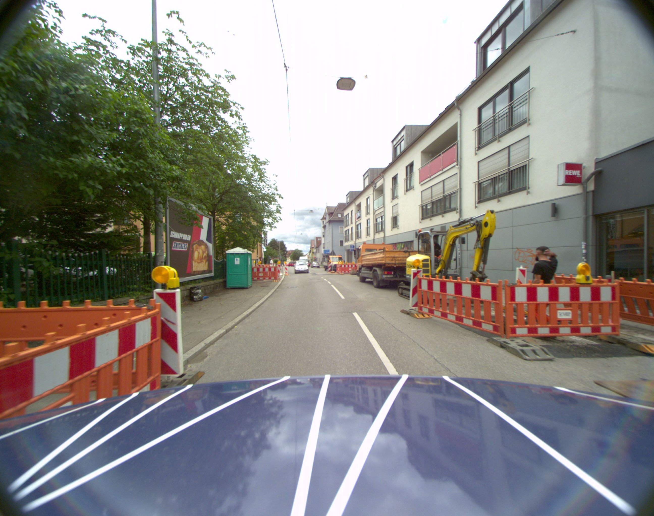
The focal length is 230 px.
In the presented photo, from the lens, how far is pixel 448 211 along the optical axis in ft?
46.8

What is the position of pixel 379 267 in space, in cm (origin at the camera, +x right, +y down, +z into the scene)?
(286, 37, 1275)

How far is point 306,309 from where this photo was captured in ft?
25.4

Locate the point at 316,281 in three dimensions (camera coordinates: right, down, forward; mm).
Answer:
(-863, 1574, 17310)

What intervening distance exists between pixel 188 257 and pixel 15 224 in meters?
4.09

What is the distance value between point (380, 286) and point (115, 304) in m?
9.85

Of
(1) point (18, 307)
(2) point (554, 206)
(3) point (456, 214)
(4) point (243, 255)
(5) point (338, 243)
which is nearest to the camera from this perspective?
(1) point (18, 307)

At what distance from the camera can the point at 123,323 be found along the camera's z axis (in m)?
2.45

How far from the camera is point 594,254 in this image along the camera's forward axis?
290 inches

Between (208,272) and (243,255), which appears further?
(243,255)

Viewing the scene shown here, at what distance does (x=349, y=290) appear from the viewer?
37.8 ft

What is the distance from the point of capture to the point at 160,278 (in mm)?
6305

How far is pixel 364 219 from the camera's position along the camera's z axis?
3137 cm

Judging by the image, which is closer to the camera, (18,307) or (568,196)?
(18,307)

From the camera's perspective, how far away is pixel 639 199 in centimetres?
608

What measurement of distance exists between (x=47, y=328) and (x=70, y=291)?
139 inches

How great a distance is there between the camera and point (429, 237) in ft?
26.3

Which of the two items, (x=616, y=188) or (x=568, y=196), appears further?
(x=568, y=196)

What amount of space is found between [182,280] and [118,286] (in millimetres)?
2588

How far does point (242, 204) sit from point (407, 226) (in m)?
13.7

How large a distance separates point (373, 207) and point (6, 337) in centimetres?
2802

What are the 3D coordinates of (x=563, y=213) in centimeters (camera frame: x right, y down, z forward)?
(828, -167, 810)

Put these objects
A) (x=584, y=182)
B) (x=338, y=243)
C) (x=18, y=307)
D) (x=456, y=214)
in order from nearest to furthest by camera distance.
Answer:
(x=18, y=307) → (x=584, y=182) → (x=456, y=214) → (x=338, y=243)
